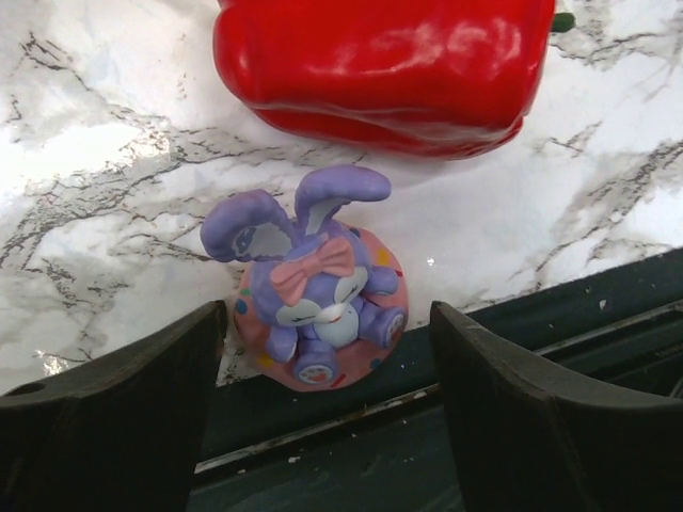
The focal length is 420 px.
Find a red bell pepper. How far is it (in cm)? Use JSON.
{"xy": [384, 64], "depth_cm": 9.5}
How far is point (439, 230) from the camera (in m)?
0.170
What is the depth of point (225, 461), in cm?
16.7
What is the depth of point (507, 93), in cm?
9.6
